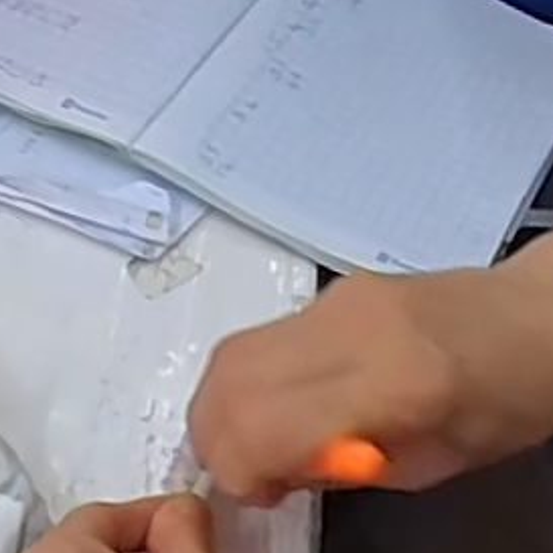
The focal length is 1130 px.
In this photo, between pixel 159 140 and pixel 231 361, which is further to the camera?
pixel 159 140

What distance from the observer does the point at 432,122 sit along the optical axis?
1.745 feet

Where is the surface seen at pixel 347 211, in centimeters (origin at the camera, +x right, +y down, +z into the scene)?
(3.0, -2.7, 48.8)

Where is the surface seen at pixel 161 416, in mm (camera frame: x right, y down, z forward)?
(-44, 54, 432)

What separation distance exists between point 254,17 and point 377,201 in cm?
11.4

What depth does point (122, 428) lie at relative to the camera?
427 mm

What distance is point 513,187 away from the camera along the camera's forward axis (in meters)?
0.51

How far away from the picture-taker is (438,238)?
48.6cm

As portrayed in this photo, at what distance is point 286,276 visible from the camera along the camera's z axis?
1.543 ft

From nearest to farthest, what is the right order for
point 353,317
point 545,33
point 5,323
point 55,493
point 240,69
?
point 353,317
point 55,493
point 5,323
point 240,69
point 545,33

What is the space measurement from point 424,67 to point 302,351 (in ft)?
0.82

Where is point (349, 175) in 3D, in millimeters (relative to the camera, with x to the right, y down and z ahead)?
(31, -44, 503)

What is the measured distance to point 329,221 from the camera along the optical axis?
48.1cm

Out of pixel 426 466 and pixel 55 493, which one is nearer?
pixel 426 466

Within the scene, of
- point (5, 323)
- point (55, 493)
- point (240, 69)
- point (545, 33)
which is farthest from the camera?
point (545, 33)

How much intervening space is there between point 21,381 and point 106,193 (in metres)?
0.10

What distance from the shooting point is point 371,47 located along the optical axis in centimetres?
54.9

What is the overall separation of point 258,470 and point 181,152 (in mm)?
195

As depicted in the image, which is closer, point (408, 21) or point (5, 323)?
point (5, 323)

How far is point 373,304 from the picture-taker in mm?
353

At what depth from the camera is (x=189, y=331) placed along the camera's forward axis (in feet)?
1.50

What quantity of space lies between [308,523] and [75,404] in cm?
10.0
